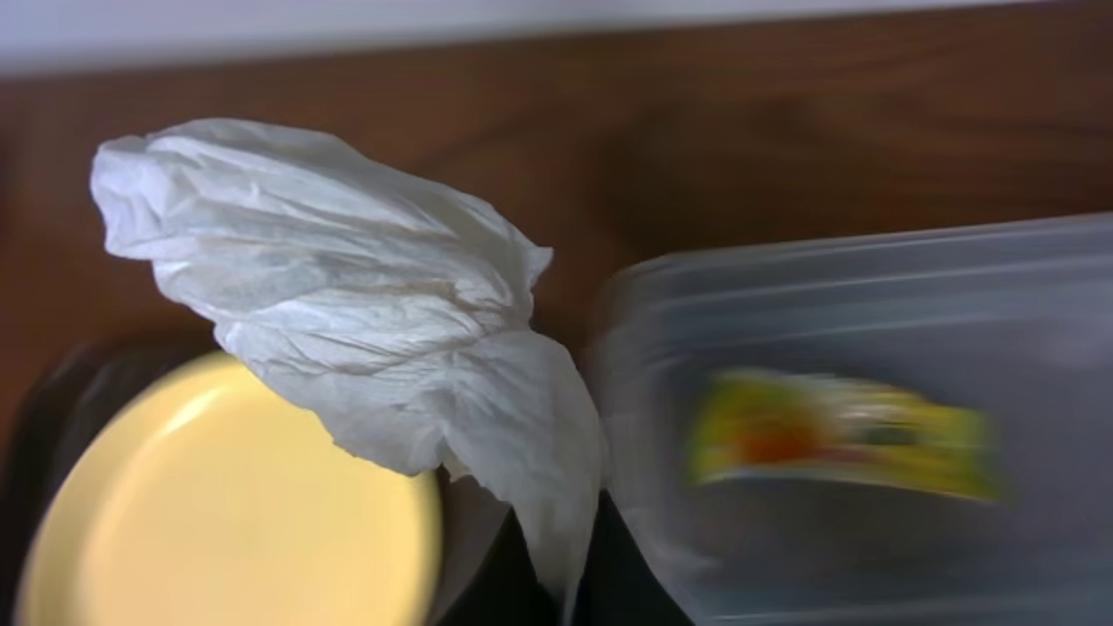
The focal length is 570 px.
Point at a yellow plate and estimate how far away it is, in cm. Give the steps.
Pixel: (221, 524)
Endpoints: (59, 490), (435, 490)
Size in the image = 435 - 59 = 376 px
True size ≈ 18.0 cm
Depth = focal length * true size / size in the image = 570 * 18.0 / 376 = 27.3 cm
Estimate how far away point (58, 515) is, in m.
0.265
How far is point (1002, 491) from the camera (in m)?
0.269
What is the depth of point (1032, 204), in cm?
32.3
